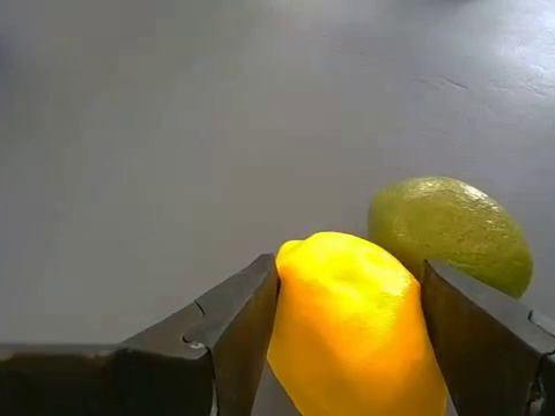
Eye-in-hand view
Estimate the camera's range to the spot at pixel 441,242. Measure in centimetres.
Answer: 11.2
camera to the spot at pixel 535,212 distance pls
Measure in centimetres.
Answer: 15.9
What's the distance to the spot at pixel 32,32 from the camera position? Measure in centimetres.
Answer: 20.8
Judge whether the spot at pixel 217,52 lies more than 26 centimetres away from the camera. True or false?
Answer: false
